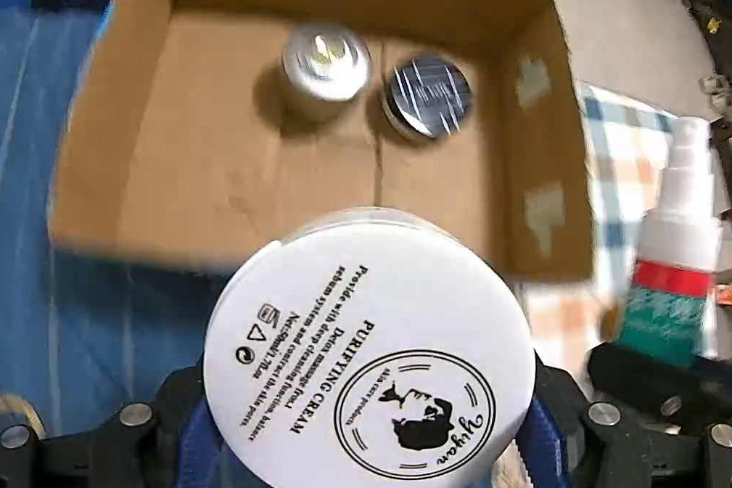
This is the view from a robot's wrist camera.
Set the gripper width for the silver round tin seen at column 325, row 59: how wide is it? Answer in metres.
0.065
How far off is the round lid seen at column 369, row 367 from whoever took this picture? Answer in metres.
0.078
